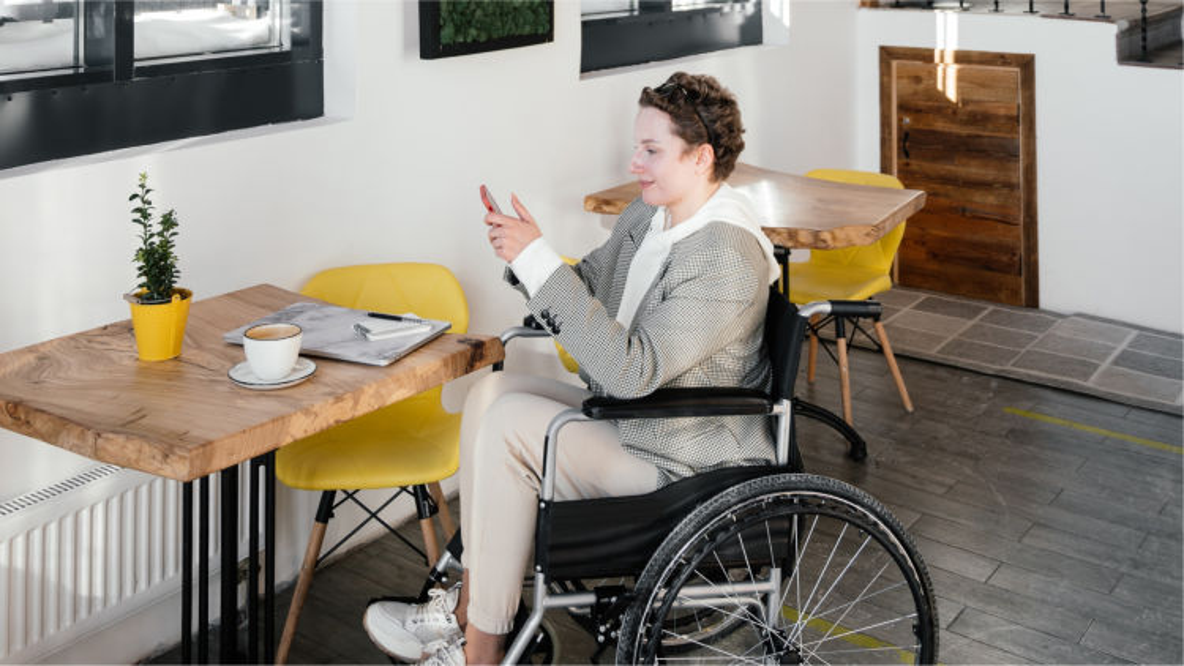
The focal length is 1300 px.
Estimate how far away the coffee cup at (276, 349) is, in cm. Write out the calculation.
Edge pixels: (242, 345), (301, 345)
Actual span across the line of sight ≈ 9.4 cm
Span in the image = 301 - 242 = 59 px
Distance = focal length * actual span / span in the image = 1300 * 9.4 / 59 = 207.1 cm
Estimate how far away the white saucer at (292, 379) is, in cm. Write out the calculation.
Edge pixels: (227, 376), (316, 370)
Actual span across the line of sight ≈ 14.3 cm
Span in the image = sqrt((316 - 227)^2 + (376 - 370)^2) = 89 px
Distance = focal length * actual span / span in the image = 1300 * 14.3 / 89 = 208.9 cm
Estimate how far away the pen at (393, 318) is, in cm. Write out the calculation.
Edge pixels: (366, 314), (426, 320)
Actual span across the line of sight ≈ 11.0 cm
Span in the image = sqrt((426 - 366)^2 + (320 - 314)^2) = 60 px
Distance = focal length * actual span / span in the image = 1300 * 11.0 / 60 = 238.3 cm
